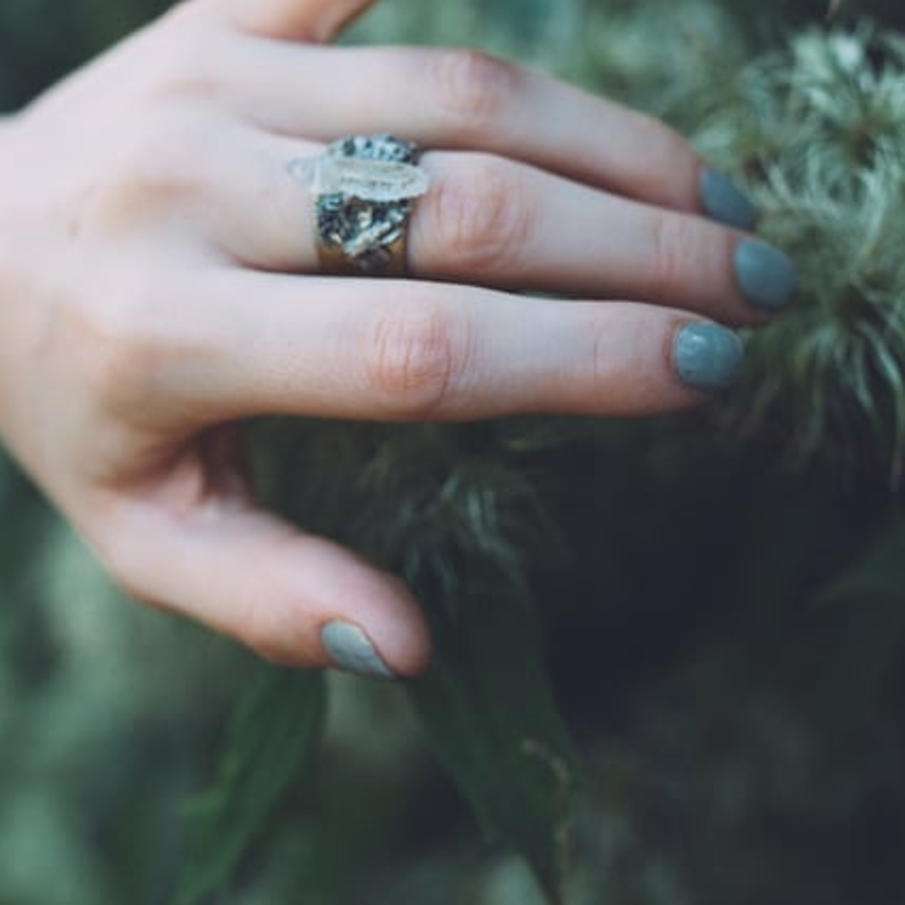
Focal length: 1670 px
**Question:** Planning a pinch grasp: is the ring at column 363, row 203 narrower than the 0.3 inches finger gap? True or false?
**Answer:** False

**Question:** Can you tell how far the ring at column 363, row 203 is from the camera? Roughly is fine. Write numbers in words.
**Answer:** Eleven inches

